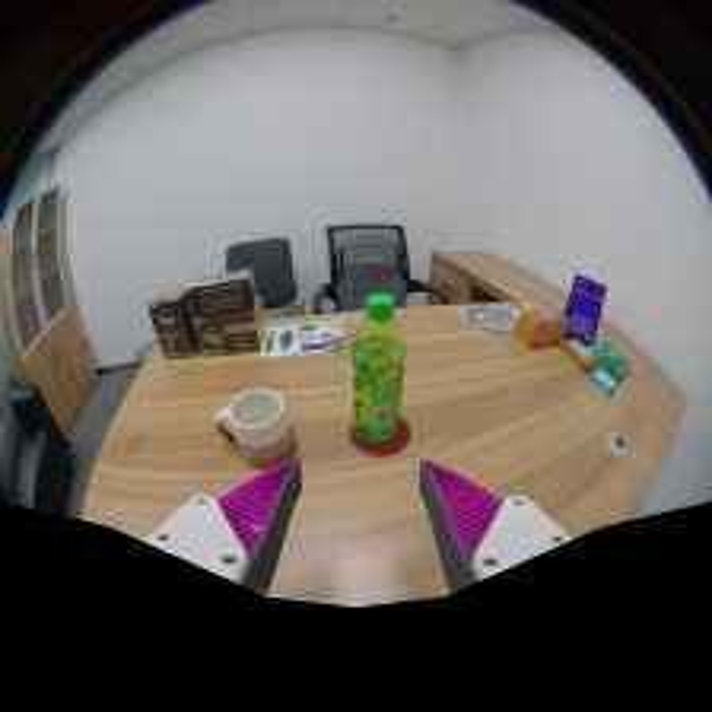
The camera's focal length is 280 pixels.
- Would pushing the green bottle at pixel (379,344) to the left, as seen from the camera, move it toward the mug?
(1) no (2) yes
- (2) yes
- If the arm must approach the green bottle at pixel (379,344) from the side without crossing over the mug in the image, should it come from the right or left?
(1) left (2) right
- (2) right
